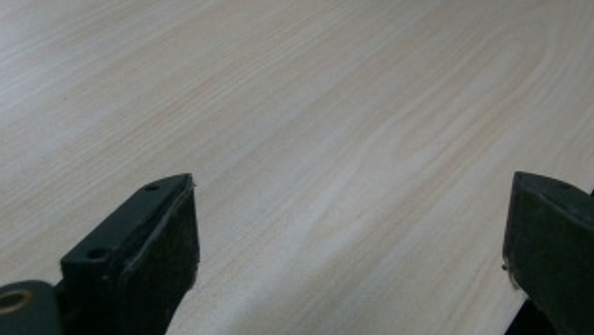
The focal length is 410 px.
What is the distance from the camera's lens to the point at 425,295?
13.6 centimetres

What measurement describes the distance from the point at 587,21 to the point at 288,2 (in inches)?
6.77

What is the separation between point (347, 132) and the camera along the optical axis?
0.571 ft

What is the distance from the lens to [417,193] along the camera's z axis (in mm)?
159

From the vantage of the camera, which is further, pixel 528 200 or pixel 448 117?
pixel 448 117

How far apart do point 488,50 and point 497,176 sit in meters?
0.079

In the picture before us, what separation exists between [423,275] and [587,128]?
0.113 meters

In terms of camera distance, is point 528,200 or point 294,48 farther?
point 294,48

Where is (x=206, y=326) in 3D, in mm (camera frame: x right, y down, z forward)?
(-28, 49, 129)

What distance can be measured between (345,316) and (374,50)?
13.0cm

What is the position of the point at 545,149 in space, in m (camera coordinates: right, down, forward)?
(0.108, -0.008, 0.173)

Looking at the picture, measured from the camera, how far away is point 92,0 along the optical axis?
0.215m

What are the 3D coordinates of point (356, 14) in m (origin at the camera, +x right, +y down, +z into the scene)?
(0.032, -0.082, 0.219)

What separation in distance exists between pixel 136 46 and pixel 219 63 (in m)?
0.041

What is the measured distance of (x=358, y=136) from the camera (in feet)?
0.568

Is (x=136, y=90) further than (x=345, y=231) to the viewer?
Yes

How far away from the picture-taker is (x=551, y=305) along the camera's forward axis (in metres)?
0.078

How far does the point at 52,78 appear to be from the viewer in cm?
18.4

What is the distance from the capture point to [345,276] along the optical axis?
139mm

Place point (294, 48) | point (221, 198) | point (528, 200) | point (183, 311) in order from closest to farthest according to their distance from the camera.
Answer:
1. point (528, 200)
2. point (183, 311)
3. point (221, 198)
4. point (294, 48)

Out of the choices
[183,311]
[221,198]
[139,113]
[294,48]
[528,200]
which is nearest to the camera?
[528,200]

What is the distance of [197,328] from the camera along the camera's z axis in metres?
0.128

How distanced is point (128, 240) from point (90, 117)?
122mm
